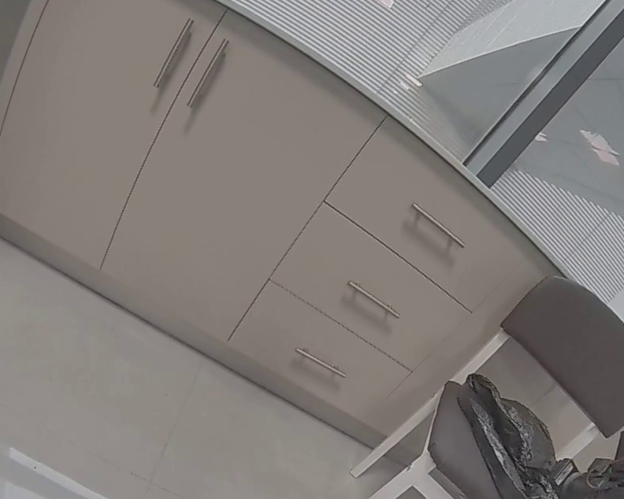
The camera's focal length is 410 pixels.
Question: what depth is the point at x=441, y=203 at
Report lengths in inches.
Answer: About 34.6 in.

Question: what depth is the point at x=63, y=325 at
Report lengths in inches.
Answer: About 35.2 in.

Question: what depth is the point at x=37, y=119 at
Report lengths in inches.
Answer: About 33.4 in.

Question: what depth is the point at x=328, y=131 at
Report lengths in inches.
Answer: About 33.4 in.

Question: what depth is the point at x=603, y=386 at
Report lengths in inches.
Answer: About 30.1 in.

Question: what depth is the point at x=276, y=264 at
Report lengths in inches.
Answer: About 37.4 in.

